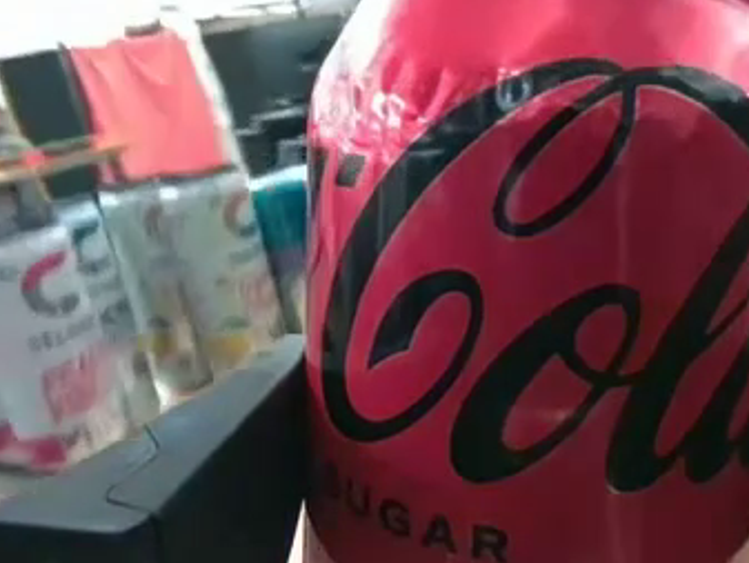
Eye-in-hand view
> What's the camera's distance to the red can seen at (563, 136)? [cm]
7.1
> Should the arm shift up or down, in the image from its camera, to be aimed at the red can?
up
